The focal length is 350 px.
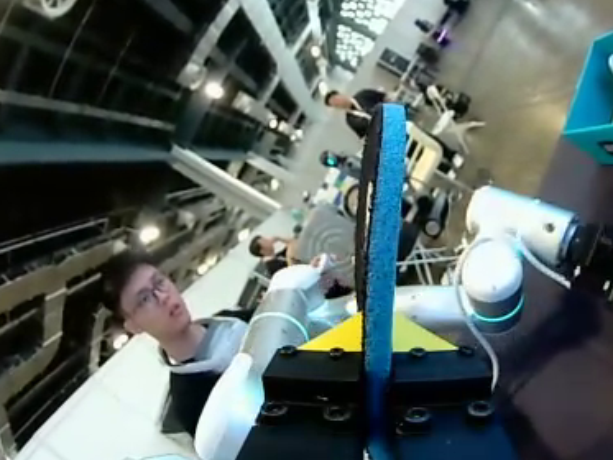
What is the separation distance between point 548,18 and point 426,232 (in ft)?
9.73

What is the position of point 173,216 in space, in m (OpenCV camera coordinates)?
(-3.053, -0.241, 7.500)

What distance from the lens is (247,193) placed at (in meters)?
6.74

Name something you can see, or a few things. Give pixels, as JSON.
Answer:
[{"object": "insole", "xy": [382, 245]}]

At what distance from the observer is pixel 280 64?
23.327 feet

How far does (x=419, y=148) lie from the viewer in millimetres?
2931

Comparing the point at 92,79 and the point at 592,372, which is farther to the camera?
the point at 92,79

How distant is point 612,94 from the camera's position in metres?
0.55

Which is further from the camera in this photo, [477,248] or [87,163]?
[87,163]

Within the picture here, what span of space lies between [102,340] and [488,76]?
26.020 feet

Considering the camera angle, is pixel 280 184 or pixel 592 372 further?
pixel 280 184

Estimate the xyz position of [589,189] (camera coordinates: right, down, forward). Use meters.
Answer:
(0.645, -0.076, 0.600)

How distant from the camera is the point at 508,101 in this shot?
309.0 centimetres

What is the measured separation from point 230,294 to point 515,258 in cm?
508.5

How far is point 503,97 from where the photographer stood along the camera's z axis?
3221 millimetres

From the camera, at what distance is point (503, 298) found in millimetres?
442

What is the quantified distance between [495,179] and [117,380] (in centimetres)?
413.2

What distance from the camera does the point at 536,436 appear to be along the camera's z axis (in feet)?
1.51
